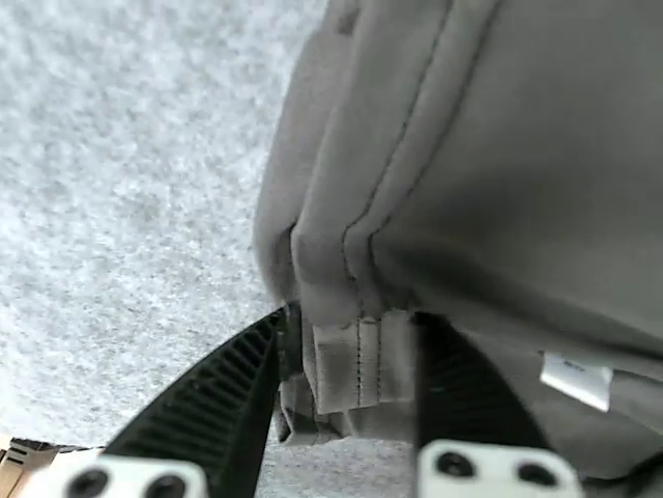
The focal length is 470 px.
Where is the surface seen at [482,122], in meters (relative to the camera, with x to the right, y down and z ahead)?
(0.032, -0.023, 0.092)

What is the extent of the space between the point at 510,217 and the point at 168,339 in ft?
0.382

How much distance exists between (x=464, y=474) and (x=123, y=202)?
100mm

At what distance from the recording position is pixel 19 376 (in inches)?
7.47

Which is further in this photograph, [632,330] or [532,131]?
[632,330]

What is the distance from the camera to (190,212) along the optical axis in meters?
0.123

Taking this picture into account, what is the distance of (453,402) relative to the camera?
0.090 metres

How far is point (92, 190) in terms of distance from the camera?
0.121m

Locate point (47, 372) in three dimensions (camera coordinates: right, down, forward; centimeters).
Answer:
(-10.6, 5.1, 18.5)

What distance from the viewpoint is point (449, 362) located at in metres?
0.102

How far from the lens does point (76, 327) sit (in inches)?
6.37

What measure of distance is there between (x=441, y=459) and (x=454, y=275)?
1.97 inches

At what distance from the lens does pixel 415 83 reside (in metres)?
0.088

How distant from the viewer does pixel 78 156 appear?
0.114 meters

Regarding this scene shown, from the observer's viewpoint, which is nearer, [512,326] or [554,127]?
[554,127]

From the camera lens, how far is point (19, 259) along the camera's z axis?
14.2 centimetres

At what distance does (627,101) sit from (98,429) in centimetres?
22.7

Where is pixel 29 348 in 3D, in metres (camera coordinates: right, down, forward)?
(-0.107, 0.039, 0.175)

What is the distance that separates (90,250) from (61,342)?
55mm

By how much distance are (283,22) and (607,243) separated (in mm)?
82

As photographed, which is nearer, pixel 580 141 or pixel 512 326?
pixel 580 141
